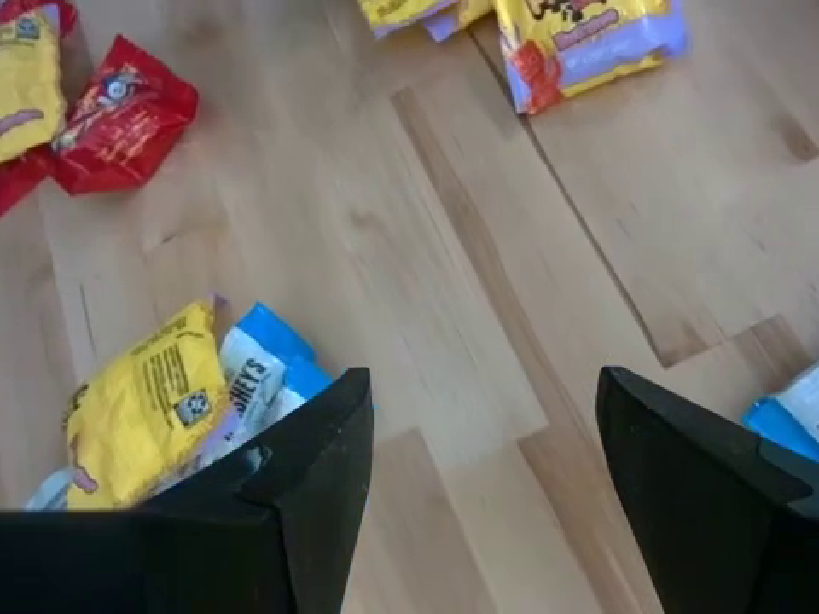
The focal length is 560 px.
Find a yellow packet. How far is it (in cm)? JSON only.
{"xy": [149, 408], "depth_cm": 19.4}
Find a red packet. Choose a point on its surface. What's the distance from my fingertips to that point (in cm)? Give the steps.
Where the fingertips would meet: at (502, 398), depth ≈ 10.9 cm
Red packet: at (133, 111), depth ≈ 25.2 cm
Forward = object depth - fingertip depth = 25.2 - 10.9 = 14.3 cm
Right of the fingertips ≈ -15.5 cm
Down from the fingertips ≈ -10.7 cm
Total distance = √(forward² + right² + down²) = √(14.3² + (-15.5)² + (-10.7)²) = 23.6 cm
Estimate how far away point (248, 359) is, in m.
0.204
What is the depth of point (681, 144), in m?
0.210
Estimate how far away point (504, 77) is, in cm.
23.3
